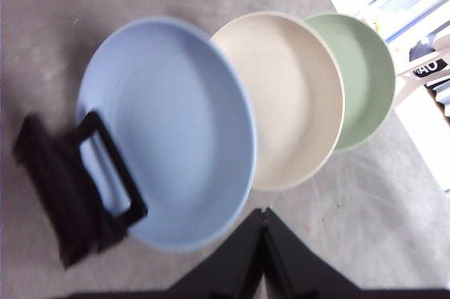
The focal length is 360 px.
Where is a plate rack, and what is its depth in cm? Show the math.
Location: (73, 189)
Edges: (38, 196), (122, 158)
Size in pixels = √((122 − 38)² + (196 − 158)²) = 92 px
Actual size ≈ 8.3 cm
Distance = focal length × actual size ÷ size in pixels = 360 × 8.3 ÷ 92 = 32.5 cm
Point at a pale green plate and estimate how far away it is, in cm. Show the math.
Location: (364, 74)
Edges: (342, 14), (371, 133)
Size in pixels = √((371 − 342)² + (133 − 14)²) = 122 px
Actual size ≈ 16.5 cm
Distance = focal length × actual size ÷ size in pixels = 360 × 16.5 ÷ 122 = 48.7 cm
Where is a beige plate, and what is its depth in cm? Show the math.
Location: (300, 114)
Edges: (263, 12), (309, 176)
Size in pixels = √((309 − 263)² + (176 − 12)²) = 170 px
Actual size ≈ 18.8 cm
Distance = focal length × actual size ÷ size in pixels = 360 × 18.8 ÷ 170 = 39.8 cm
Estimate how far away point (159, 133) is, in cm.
35.7
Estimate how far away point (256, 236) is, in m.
0.11
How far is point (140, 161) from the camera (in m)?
0.36
